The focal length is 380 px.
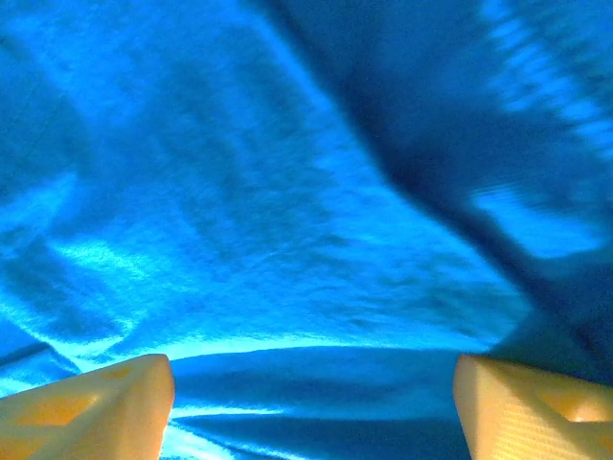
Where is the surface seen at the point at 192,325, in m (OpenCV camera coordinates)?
(-0.035, 0.028, 0.114)

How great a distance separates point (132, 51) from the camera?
8.1cm

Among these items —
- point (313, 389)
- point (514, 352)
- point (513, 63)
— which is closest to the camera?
point (513, 63)

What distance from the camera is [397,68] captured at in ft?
0.223

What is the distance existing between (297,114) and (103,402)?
0.065 metres

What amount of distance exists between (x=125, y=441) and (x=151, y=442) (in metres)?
0.012

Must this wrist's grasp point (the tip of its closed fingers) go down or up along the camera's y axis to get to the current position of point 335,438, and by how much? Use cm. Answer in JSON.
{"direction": "down", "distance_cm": 3.1}

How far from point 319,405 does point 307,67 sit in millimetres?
97

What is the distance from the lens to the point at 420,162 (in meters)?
0.074

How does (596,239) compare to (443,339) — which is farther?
(443,339)

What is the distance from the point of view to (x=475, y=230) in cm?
7.5

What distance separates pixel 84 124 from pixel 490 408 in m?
0.114

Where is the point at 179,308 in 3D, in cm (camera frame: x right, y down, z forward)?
(-3.9, 2.2, 11.3)

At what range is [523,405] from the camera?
2.56 inches

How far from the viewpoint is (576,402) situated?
0.230 ft

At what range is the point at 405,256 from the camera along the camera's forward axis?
83mm

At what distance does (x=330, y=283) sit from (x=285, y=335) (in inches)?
0.89

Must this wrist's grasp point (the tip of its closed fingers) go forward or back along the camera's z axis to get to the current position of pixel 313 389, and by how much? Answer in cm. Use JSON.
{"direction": "forward", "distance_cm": 2.2}

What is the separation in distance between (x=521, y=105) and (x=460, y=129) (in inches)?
0.41

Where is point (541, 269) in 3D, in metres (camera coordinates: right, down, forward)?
(0.045, 0.007, 0.072)

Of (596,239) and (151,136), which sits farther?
(151,136)

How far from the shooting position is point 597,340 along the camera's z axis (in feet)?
0.239

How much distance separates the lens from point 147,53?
0.080m

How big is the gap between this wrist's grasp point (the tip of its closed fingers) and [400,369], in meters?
0.024

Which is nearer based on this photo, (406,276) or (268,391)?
(406,276)

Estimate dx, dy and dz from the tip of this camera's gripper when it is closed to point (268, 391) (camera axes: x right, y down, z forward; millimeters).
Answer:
(-14, 17, 28)

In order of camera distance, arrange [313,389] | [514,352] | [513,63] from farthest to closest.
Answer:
[313,389], [514,352], [513,63]
